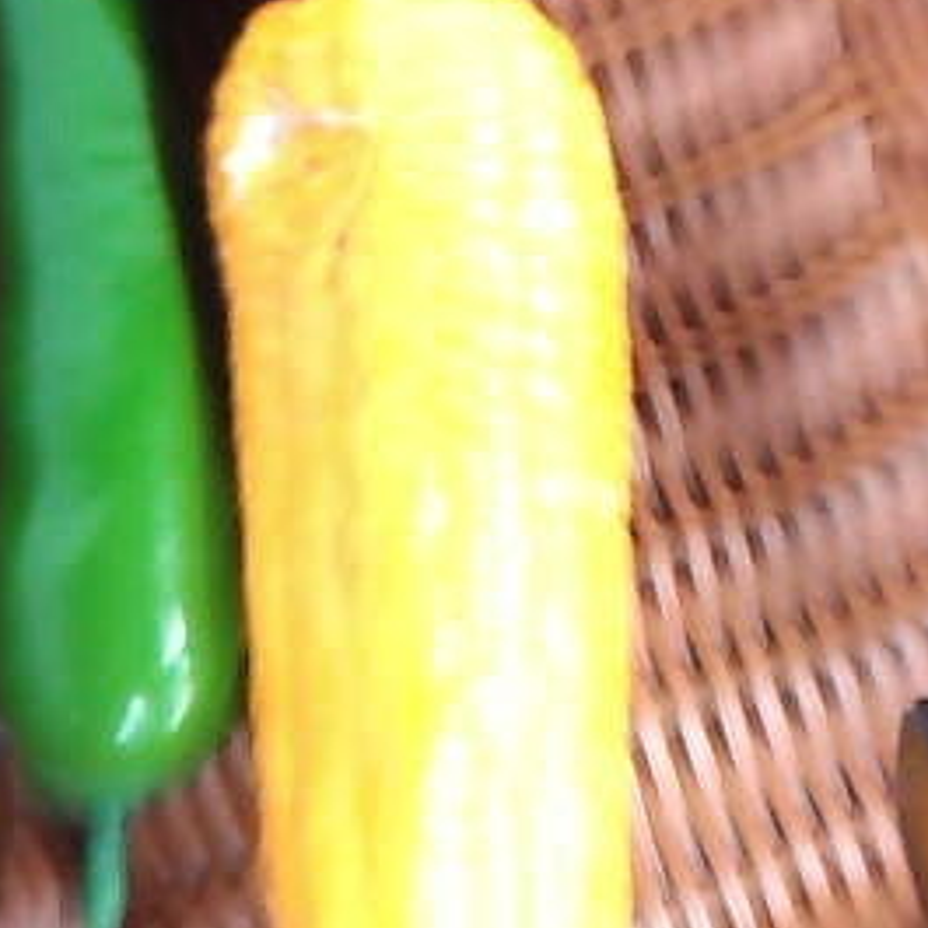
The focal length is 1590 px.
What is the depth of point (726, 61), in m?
0.24
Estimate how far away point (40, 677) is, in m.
0.18
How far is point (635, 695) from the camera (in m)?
0.22
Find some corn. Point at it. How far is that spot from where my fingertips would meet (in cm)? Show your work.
Where the fingertips would meet: at (473, 751), depth: about 12.3 cm
Corn: at (414, 201), depth: about 17.7 cm
Forward = object depth - fingertip depth = 17.7 - 12.3 = 5.4 cm
Right of the fingertips: about -0.6 cm
Down from the fingertips: about -4.9 cm
Straight-line distance = sqrt(forward^2 + right^2 + down^2) = sqrt(5.4^2 + (-0.6)^2 + (-4.9)^2) = 7.3 cm
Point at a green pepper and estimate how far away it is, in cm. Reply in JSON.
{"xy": [110, 544], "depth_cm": 18.3}
